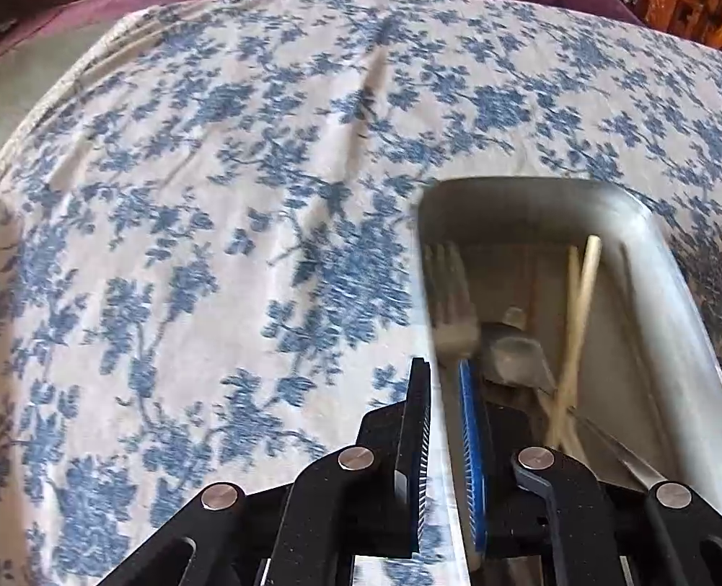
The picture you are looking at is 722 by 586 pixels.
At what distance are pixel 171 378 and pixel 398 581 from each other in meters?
0.140

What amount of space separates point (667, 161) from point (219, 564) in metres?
0.386

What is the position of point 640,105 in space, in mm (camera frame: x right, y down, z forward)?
(261, -180, 334)

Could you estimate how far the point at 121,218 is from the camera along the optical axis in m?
0.268

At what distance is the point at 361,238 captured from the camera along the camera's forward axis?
9.84 inches

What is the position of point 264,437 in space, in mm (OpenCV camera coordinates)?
(-45, 65, 191)

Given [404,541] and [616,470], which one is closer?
[404,541]

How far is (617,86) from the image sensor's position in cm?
35.2

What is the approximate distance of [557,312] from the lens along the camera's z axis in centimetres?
21.5

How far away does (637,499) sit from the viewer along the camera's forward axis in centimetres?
6.3

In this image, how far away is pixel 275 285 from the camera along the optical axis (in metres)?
0.234

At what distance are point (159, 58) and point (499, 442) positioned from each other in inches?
19.18

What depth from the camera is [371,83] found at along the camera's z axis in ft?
1.116

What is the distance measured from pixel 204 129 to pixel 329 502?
31.2cm

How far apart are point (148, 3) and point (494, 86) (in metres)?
0.943

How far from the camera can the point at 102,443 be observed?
0.187 metres

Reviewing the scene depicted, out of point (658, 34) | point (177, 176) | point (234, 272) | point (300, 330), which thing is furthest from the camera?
point (658, 34)

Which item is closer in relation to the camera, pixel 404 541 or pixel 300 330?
pixel 404 541

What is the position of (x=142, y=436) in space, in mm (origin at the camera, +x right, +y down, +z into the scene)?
(-109, 70, 190)

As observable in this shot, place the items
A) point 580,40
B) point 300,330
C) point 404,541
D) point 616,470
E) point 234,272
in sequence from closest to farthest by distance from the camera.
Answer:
1. point 404,541
2. point 616,470
3. point 300,330
4. point 234,272
5. point 580,40

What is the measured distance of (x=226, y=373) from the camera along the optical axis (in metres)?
0.209

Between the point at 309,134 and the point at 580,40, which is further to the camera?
the point at 580,40

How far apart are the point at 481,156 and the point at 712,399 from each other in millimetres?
216
